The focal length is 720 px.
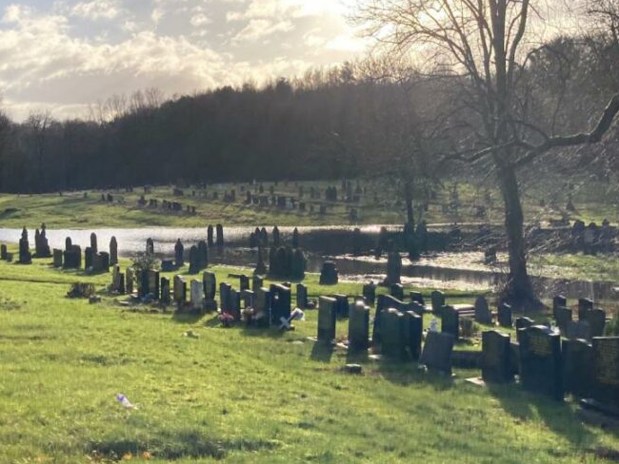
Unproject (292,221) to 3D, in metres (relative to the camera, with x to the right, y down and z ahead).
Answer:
(-1.38, -0.91, 59.91)

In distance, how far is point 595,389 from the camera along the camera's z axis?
9.15m

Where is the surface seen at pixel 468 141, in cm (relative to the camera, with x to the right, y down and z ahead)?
(586, -336, 2640)

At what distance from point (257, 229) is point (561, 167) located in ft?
78.6

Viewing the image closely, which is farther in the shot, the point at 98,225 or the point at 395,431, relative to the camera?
the point at 98,225

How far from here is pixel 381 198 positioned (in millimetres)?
61860

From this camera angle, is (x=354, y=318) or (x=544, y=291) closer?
(x=354, y=318)

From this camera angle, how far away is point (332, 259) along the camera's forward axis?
35.0m

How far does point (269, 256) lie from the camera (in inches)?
1233

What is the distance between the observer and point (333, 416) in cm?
806

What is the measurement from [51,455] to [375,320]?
28.6ft

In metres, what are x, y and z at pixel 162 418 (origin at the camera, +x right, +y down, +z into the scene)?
(-1.46, 1.86, 7.17)

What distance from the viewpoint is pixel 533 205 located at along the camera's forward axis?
50984 mm

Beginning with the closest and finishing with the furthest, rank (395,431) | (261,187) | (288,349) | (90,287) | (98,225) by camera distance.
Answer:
(395,431)
(288,349)
(90,287)
(98,225)
(261,187)

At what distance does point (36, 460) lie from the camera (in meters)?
5.71

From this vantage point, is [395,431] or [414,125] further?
[414,125]

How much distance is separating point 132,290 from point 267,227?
119 feet

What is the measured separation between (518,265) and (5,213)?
57.8 meters

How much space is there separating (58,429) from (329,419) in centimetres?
287

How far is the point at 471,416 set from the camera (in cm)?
868

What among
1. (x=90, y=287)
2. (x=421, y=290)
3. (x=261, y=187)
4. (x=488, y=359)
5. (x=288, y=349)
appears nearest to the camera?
(x=488, y=359)

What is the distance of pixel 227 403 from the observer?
324 inches

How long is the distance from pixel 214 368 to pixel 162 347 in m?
1.63
